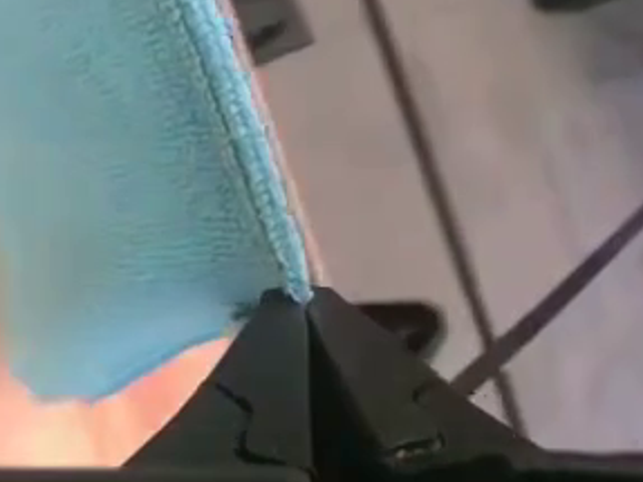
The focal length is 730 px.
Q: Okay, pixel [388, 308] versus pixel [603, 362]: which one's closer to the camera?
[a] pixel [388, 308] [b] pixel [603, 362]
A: a
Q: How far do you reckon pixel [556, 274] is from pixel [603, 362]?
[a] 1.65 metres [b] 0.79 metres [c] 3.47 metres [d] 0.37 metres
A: d
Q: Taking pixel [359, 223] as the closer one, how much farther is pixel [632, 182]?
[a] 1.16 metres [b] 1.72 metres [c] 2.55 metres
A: a
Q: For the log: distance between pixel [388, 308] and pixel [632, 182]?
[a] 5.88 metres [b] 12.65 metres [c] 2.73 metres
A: c
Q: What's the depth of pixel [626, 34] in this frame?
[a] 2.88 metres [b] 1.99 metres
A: a
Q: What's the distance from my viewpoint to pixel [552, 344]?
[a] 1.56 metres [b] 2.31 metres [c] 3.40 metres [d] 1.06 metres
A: b
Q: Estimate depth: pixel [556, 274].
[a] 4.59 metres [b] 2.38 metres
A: b
